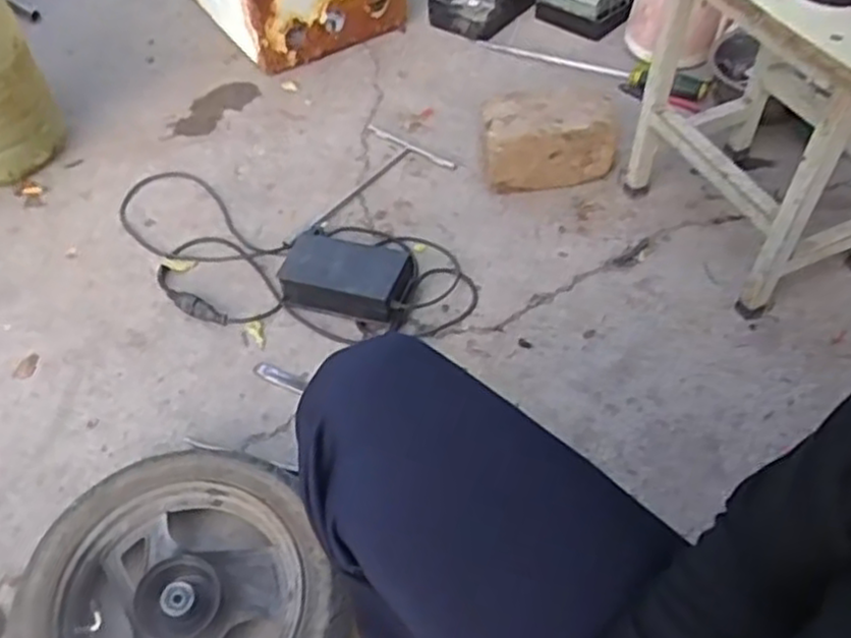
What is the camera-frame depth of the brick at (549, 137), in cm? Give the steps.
Edges: (481, 143), (617, 143)
Actual size across the view ≈ 21.2 cm
Apparent size = 617 − 481 = 136 px
Focal length ≈ 730 px
Distance = focal length × actual size ÷ apparent size = 730 × 21.2 ÷ 136 = 113.8 cm
